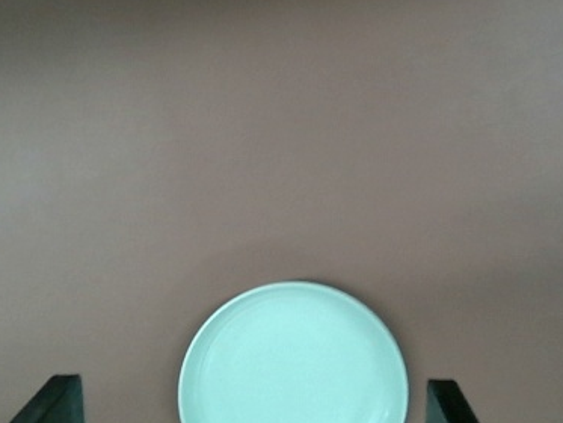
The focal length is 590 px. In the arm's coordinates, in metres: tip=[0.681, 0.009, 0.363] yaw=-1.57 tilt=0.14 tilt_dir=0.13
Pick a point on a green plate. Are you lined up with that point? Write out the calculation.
Green plate: at (292, 396)
Going straight down, the gripper lands at: (290, 253)
Offset right in the image ≈ 0.000 m
Offset up in the image ≈ -0.128 m
Image right, in the arm's axes = (cos(yaw), sin(yaw)) = (cos(-1.57), sin(-1.57)) = (0.001, -1.000)
Image up, in the arm's axes = (-sin(yaw), cos(yaw)) = (1.000, 0.001)
Move = offset right × image right + offset up × image up = 0.000 × (0.001, -1.000) + (-0.128) × (1.000, 0.001) = (-0.128, 0.000) m
Goal = tip + move = (0.681, 0.009) + (-0.128, 0.000) = (0.553, 0.009) m
Length of the move = √((-0.128)² + 0.000²) = 0.128 m
Lined up (within 0.02 m)? 0.128 ≥ 0.02, so no
